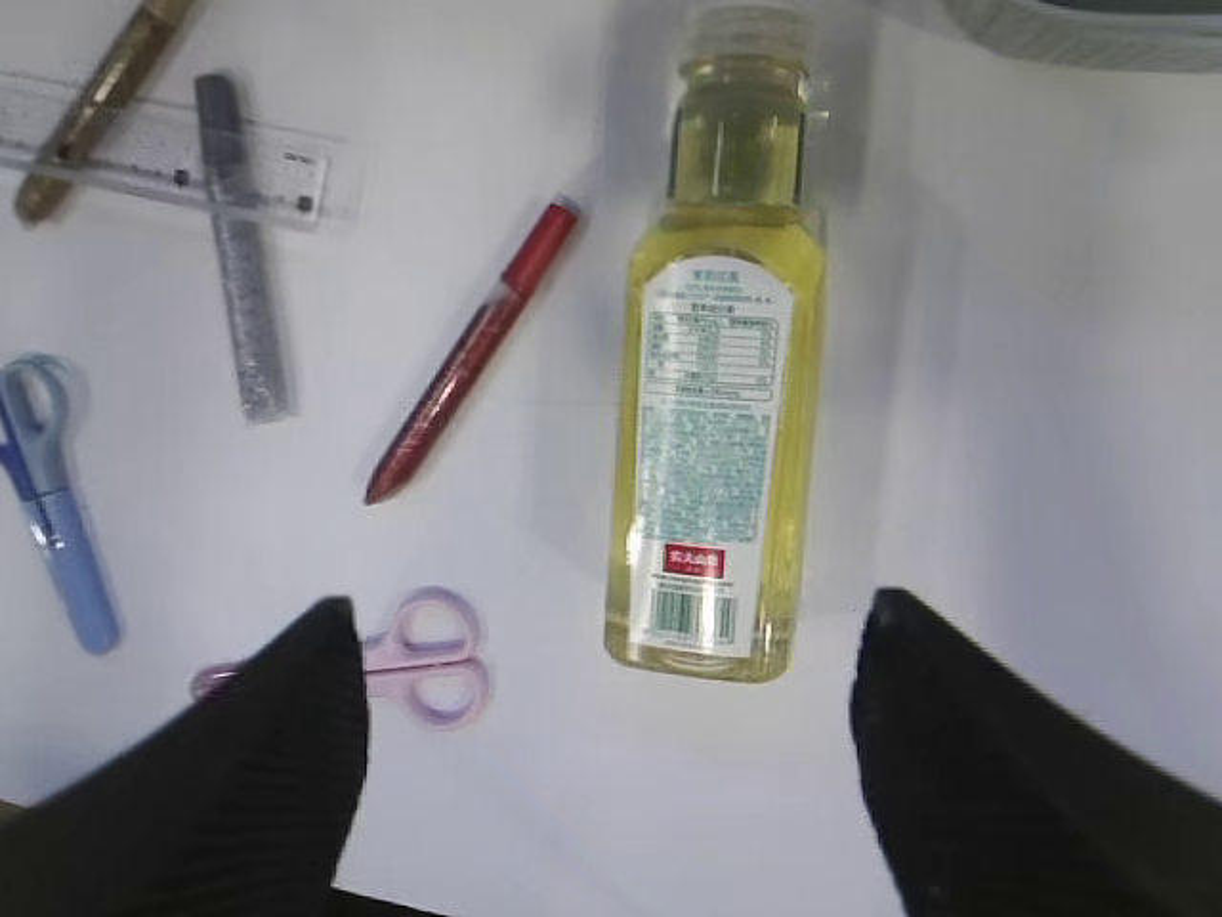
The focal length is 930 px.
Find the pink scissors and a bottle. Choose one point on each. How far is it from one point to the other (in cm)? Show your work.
Pink scissors: pixel (405, 667), depth ≈ 36.6 cm
Bottle: pixel (722, 344), depth ≈ 26.8 cm
Offset in the image plane ≈ 16.3 cm
Depth offset = 36.6 - 26.8 = 9.8 cm
Distance = √(offset in the image plane² + depth offset²) = √(16.3² + 9.8²) = 19.0 cm
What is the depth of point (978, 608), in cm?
32.1
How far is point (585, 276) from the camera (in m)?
0.337
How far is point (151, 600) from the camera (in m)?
0.389
